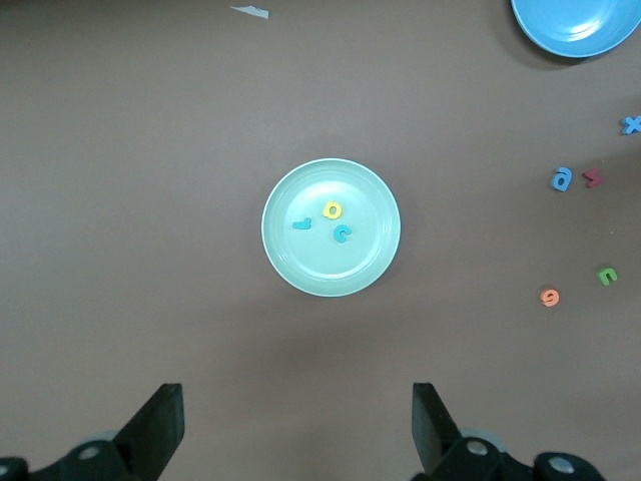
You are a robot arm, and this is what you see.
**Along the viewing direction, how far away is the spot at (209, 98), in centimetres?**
55.1

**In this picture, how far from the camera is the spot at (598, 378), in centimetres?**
61.7

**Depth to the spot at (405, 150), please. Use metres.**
0.568

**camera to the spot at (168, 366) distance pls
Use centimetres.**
59.5

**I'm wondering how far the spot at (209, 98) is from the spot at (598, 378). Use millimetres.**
740

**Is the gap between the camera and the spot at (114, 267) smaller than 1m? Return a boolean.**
true

